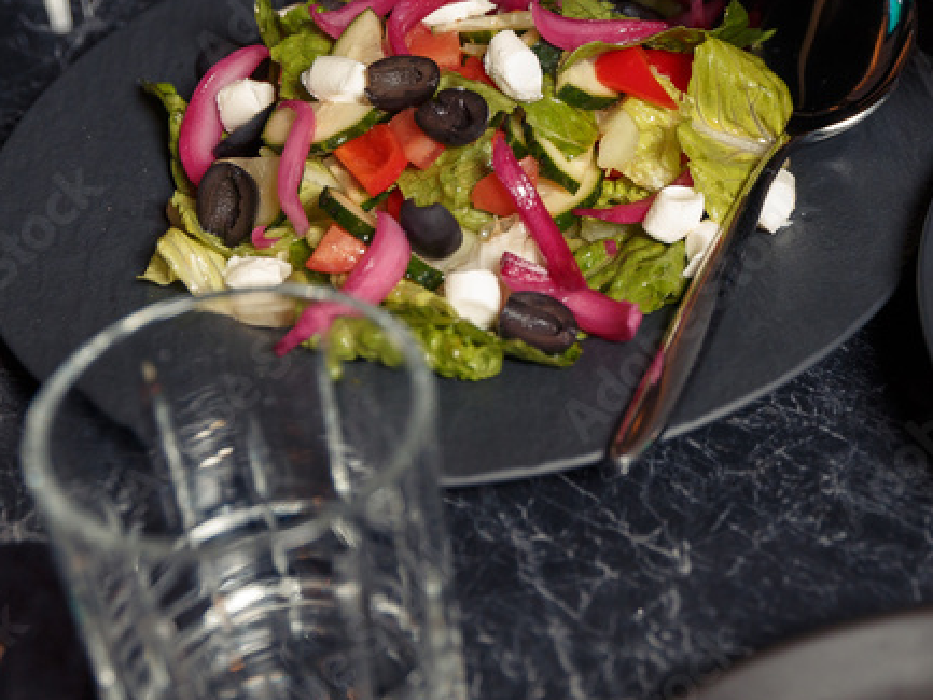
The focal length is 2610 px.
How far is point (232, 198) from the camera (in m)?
0.753
